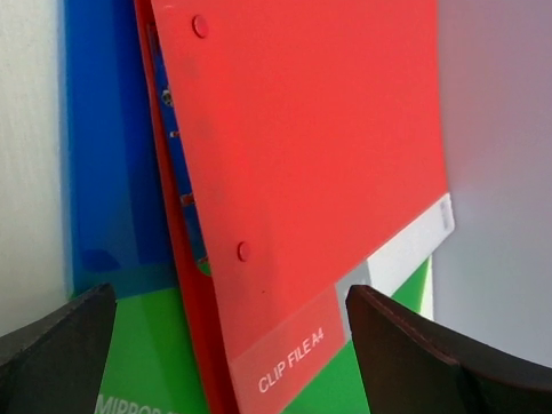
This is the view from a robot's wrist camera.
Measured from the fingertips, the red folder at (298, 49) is 129 millimetres away.
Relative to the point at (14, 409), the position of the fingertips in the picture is higher.
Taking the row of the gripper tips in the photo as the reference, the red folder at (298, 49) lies above it.
